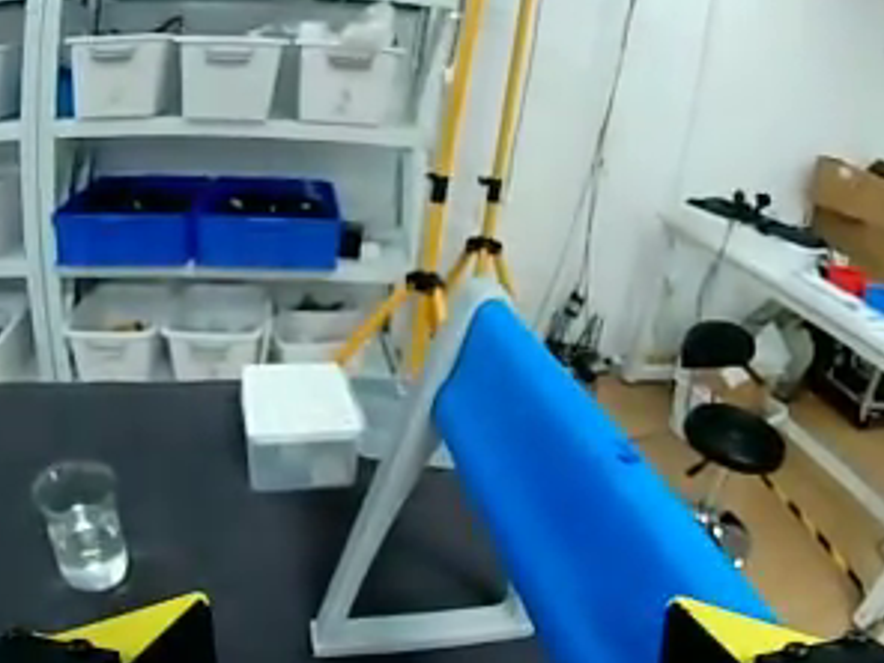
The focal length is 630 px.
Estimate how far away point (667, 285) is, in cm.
270.6
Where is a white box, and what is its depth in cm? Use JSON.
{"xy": [300, 404], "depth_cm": 57.7}
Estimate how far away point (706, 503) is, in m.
1.841
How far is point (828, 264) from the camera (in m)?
1.862
